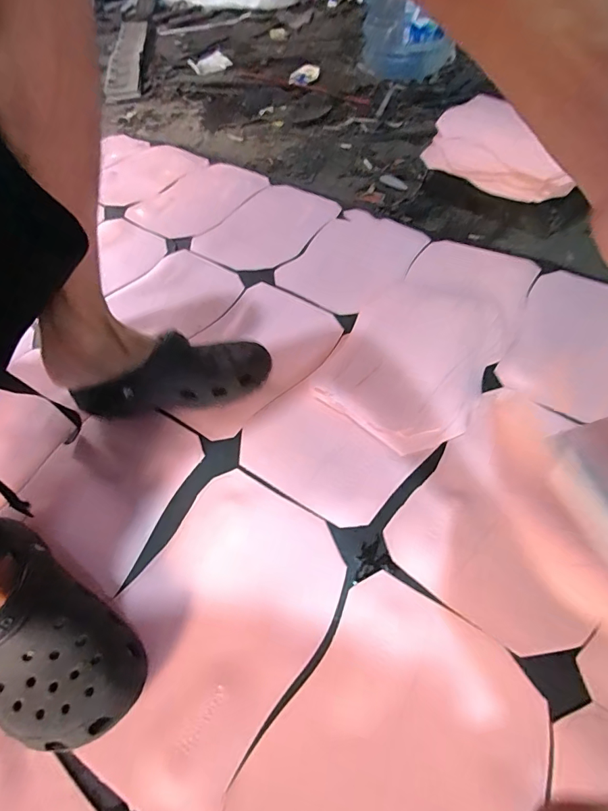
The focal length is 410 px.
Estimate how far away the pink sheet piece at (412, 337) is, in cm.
56.8
